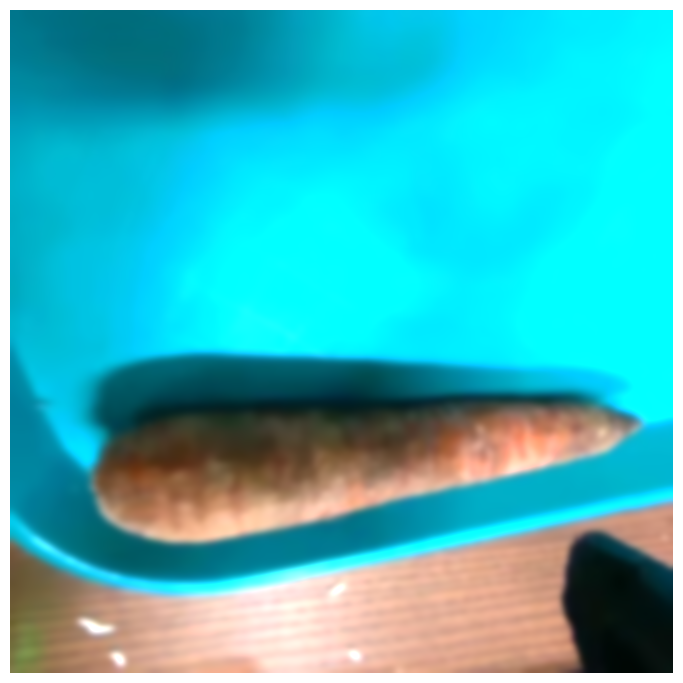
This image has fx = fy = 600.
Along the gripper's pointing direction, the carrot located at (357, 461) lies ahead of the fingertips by 1.2in.
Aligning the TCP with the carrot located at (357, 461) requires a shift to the right.
